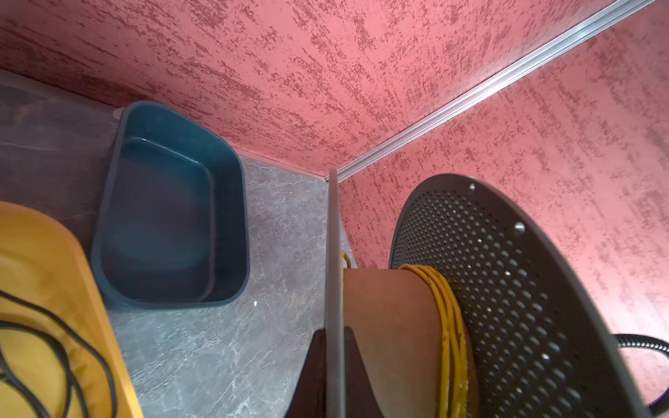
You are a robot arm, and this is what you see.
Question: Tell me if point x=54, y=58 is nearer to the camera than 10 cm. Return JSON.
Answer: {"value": false}

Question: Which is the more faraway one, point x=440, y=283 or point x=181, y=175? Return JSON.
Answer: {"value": "point x=181, y=175"}

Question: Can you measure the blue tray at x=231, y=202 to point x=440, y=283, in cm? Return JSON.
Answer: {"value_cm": 34}

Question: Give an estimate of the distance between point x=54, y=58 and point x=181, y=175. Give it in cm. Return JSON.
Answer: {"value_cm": 17}

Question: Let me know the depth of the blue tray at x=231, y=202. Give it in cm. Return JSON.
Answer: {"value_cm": 38}

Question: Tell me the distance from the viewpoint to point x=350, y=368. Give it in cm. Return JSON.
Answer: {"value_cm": 7}

